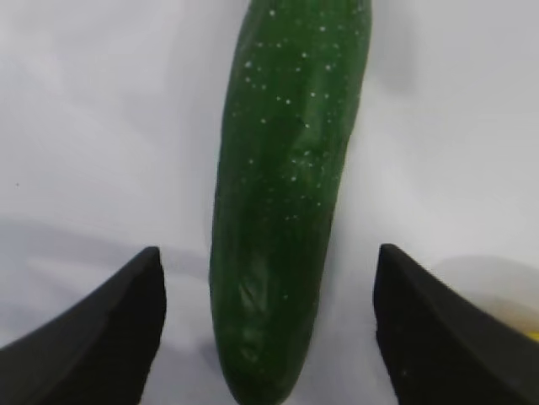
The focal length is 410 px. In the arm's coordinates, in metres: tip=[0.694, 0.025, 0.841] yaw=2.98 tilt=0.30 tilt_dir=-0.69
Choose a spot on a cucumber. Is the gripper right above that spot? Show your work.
Cucumber: pixel (286, 194)
Going straight down, the gripper lands at: (280, 249)
Gap right in the image ≈ 0.001 m
Gap up in the image ≈ 0.018 m
Image right, in the arm's axes = (cos(yaw), sin(yaw)) = (cos(2.98), sin(2.98)) = (-0.987, 0.161)
Image up, in the arm's axes = (-sin(yaw), cos(yaw)) = (-0.161, -0.987)
Move = gap right · image right + gap up · image up = 0.001 · (-0.987, 0.161) + 0.018 · (-0.161, -0.987) = (-0.004, -0.018) m
New position = tip + move = (0.694, 0.025) + (-0.004, -0.018) = (0.690, 0.007) m
Length of the move = √((-0.004)² + (-0.018)²) = 0.018 m
Lined up (within 0.02 m)? 0.018 < 0.02, so yes
